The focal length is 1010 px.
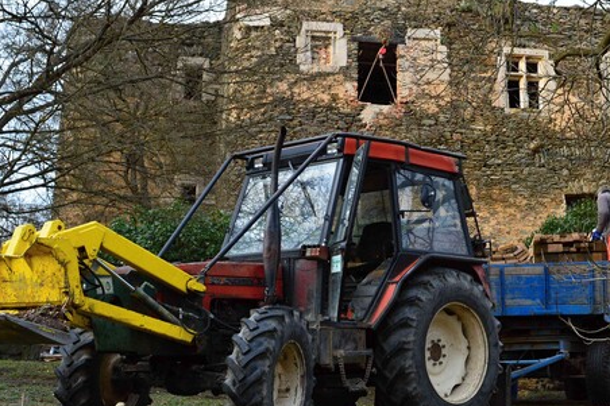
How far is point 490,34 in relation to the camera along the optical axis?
1040cm

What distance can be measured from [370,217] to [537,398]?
5.30 meters

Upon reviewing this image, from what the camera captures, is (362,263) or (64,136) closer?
(362,263)

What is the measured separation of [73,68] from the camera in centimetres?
1183

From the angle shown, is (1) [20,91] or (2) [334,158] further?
(1) [20,91]

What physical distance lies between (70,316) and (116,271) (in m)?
0.58

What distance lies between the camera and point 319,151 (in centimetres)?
724

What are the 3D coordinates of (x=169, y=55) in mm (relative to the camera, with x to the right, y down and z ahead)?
(-1768, -1925, 13429)

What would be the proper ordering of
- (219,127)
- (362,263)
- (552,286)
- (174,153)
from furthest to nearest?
(219,127)
(174,153)
(552,286)
(362,263)

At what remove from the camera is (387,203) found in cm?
773

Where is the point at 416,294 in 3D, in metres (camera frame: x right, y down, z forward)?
(0.82, 0.67, 7.37)

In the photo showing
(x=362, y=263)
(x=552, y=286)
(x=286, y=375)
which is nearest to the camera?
(x=286, y=375)

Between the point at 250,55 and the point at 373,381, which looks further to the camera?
the point at 250,55

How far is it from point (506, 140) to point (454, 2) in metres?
2.80

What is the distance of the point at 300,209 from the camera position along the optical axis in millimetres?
7553

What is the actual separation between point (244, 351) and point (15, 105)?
6.95m

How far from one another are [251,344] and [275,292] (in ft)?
3.04

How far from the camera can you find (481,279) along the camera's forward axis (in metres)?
8.30

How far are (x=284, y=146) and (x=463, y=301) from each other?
5.97ft

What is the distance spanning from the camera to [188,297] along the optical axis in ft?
22.5

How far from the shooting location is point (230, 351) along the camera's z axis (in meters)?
7.06

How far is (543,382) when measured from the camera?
13.2 meters

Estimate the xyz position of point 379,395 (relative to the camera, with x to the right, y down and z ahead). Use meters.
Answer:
(0.55, 1.42, 7.42)
